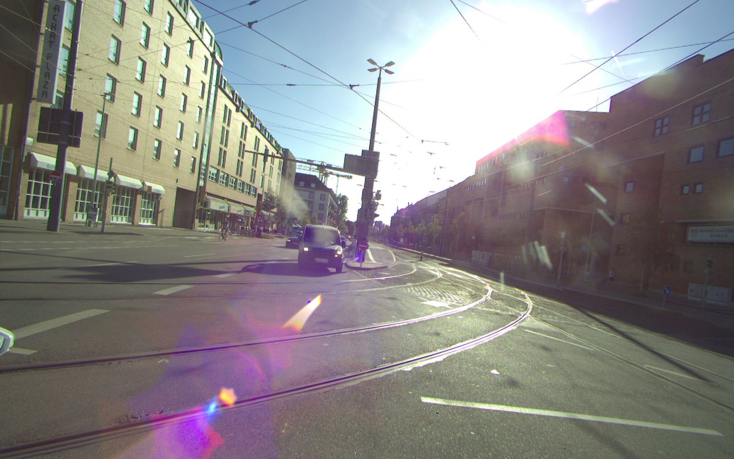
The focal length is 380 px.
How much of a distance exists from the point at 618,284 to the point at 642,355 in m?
39.5

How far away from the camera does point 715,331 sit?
1187 centimetres

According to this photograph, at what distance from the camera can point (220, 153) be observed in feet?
166

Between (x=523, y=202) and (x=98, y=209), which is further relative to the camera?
(x=523, y=202)

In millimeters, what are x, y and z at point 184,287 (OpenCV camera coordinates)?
(-3915, 974, 8033)

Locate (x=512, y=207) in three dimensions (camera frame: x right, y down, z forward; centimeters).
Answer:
(2381, -521, 6231)

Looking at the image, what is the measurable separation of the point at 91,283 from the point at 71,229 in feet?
59.5

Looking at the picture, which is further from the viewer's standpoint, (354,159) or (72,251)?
(354,159)

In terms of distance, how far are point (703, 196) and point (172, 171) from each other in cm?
4877

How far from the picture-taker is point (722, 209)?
99.5ft

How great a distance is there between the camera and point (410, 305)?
9331mm

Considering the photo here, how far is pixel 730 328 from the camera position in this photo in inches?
526

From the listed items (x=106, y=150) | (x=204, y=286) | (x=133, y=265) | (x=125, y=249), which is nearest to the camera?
(x=204, y=286)

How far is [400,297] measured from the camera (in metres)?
10.3

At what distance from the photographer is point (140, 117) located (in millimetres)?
31823

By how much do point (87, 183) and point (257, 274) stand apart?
2314 cm

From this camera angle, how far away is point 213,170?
167 feet

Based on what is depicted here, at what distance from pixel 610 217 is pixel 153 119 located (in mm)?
54570

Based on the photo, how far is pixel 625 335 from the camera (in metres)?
9.06

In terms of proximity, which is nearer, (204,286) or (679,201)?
(204,286)

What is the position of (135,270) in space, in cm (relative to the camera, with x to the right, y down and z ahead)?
(-587, 75, 949)

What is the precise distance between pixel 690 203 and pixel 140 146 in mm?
48070

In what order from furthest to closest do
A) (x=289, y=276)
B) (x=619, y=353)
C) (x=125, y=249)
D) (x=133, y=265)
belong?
(x=125, y=249), (x=289, y=276), (x=133, y=265), (x=619, y=353)
